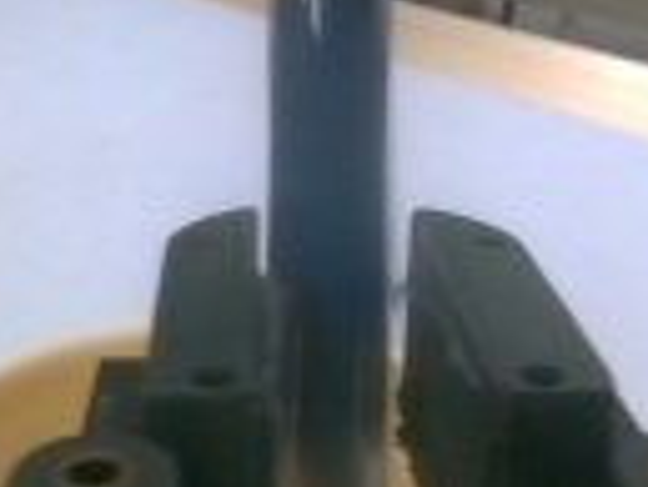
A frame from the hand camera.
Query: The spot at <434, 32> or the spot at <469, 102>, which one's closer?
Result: spot at <469, 102>
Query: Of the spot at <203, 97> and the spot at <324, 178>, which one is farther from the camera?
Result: spot at <203, 97>
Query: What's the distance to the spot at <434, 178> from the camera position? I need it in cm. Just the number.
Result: 37.0
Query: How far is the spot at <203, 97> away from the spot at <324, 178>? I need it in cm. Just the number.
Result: 34.4
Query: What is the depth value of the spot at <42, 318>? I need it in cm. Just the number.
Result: 30.7
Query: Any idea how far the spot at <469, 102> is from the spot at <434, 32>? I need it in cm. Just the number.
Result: 12.3
